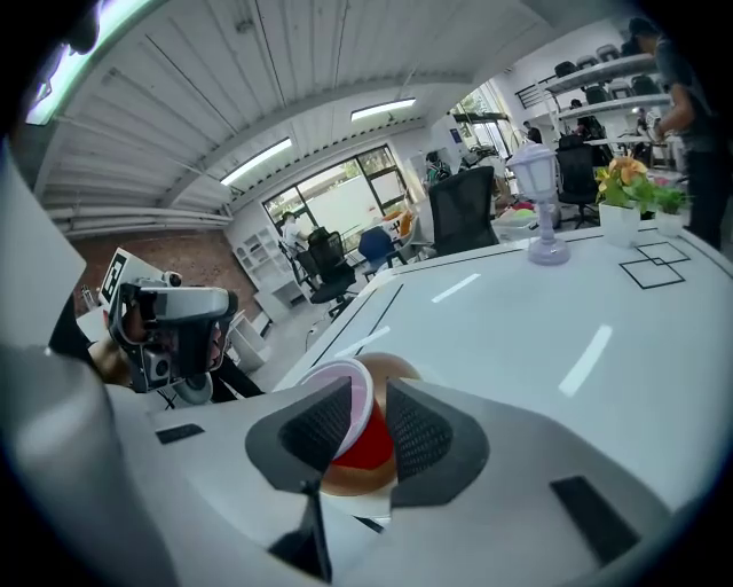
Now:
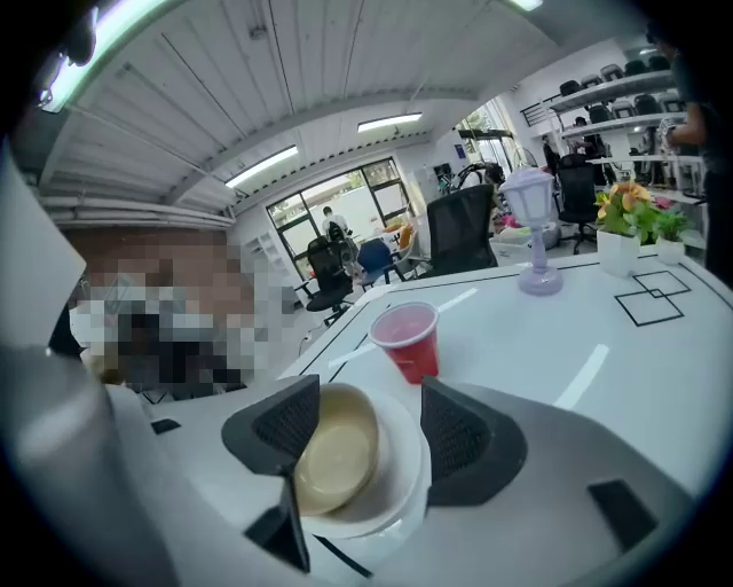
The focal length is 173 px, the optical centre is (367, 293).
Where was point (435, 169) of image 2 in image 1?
[432, 154]
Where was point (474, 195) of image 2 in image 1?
[474, 177]
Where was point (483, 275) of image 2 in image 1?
[491, 251]
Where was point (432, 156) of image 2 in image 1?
[428, 141]
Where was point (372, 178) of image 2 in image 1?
[368, 167]
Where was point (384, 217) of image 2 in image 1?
[382, 205]
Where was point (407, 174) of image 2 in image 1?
[403, 161]
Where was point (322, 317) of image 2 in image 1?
[326, 308]
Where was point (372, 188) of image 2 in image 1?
[369, 177]
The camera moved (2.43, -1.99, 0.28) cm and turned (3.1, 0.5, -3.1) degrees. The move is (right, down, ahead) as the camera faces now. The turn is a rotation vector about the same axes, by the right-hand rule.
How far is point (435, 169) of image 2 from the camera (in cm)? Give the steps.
Match in image 1: (432, 154)
Lens distortion: too large to triangulate
Estimated depth ≈ 353.7 cm
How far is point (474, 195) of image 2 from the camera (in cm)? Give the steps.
Match in image 1: (474, 177)
Lens distortion: too large to triangulate
Estimated depth ≈ 78.2 cm
